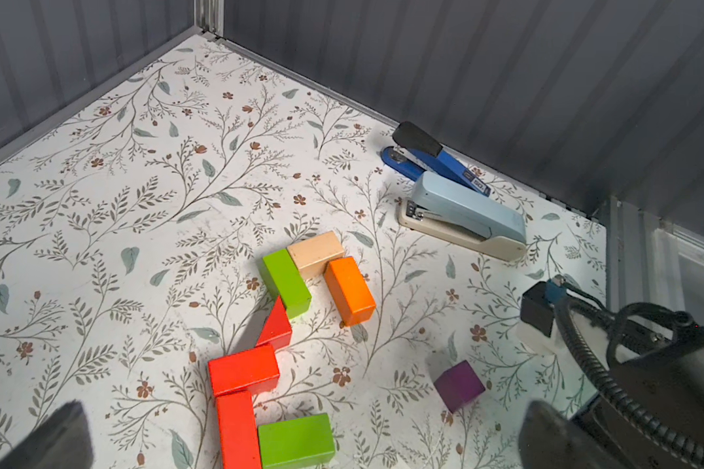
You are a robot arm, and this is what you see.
the green block near [296, 442] longest dimension: 2.3 inches
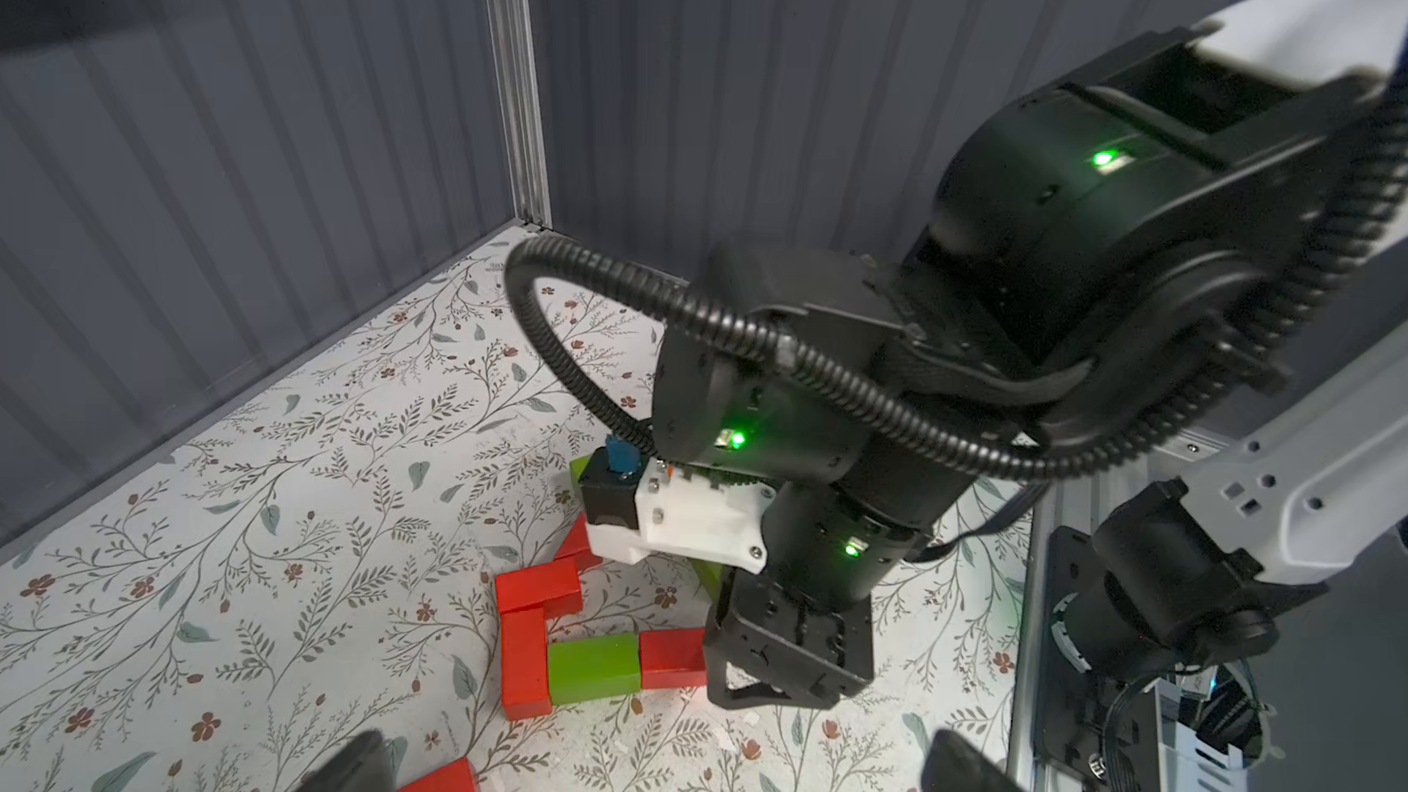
the green brick near [592, 669] longest dimension: 2.3 inches
